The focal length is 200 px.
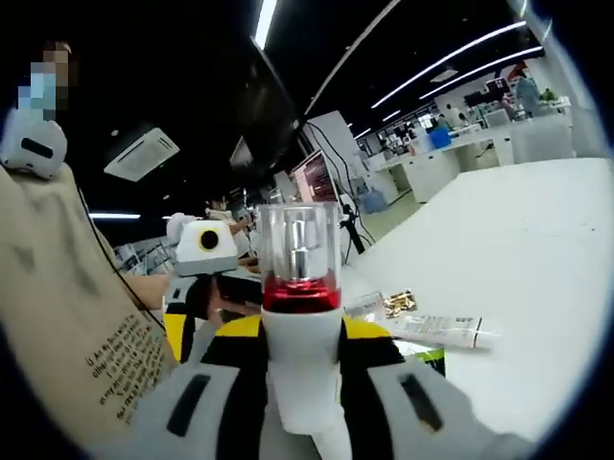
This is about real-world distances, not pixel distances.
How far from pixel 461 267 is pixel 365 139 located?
5438mm

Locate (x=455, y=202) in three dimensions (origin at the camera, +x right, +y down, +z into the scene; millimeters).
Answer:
(563, -100, 600)

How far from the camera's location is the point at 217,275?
8.76 inches

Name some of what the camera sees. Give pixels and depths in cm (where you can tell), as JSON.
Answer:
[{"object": "desk", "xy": [517, 250]}, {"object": "white tube", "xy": [436, 331], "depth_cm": 21.8}, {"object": "white bottle", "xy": [300, 317], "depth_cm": 8.5}]

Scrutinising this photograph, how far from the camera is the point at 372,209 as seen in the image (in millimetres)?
3487

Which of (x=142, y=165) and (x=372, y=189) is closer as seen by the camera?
(x=142, y=165)

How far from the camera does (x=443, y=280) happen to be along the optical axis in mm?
331

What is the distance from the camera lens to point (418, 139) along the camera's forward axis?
2.295m

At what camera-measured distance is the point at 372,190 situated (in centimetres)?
349.6

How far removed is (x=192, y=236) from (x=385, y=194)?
3.696 m

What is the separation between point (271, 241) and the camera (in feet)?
0.304

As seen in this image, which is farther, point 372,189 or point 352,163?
point 352,163

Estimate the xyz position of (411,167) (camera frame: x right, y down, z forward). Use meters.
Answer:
(1.518, -0.892, 2.512)

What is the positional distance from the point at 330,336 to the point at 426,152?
2890 millimetres

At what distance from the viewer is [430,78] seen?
3254 millimetres

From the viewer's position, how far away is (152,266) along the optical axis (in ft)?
12.449

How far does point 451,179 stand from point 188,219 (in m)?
2.731

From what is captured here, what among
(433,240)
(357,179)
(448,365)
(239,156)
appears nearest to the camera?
(448,365)
